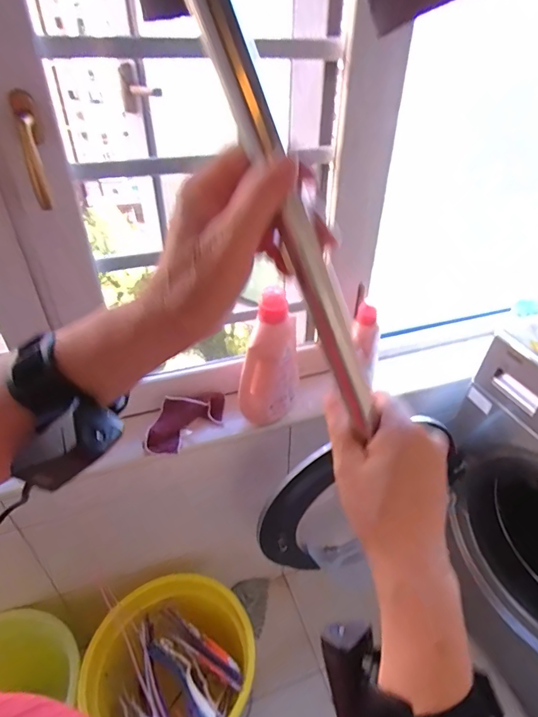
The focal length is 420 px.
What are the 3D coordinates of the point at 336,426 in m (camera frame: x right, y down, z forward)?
(0.047, 0.048, 0.295)

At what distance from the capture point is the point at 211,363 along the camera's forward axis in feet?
3.211

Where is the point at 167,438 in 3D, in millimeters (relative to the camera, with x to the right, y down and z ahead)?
(-214, 169, 890)

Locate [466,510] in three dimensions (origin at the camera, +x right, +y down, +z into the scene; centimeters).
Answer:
(50.2, 38.7, 106.9)

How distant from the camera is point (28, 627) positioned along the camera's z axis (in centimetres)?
92.4

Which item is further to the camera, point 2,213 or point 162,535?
point 162,535

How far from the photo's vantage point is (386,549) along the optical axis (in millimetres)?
247

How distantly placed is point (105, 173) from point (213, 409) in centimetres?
51.6

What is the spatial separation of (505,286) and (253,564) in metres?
1.085

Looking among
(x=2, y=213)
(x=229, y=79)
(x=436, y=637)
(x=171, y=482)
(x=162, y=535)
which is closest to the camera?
(x=229, y=79)

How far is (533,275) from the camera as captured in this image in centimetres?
107.4

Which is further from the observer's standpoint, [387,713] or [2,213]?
[2,213]

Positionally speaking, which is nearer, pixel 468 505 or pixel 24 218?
pixel 24 218

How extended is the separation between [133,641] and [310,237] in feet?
3.613

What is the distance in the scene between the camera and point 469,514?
1065 mm

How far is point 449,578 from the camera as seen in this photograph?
10.02 inches

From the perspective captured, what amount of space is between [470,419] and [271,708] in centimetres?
94.0

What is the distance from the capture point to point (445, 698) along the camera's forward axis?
219 millimetres

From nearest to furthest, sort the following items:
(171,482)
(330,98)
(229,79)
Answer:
1. (229,79)
2. (330,98)
3. (171,482)

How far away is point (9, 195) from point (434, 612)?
79.0 cm

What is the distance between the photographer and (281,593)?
1288 millimetres

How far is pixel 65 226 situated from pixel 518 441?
101.1cm

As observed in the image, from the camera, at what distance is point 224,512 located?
110.1cm
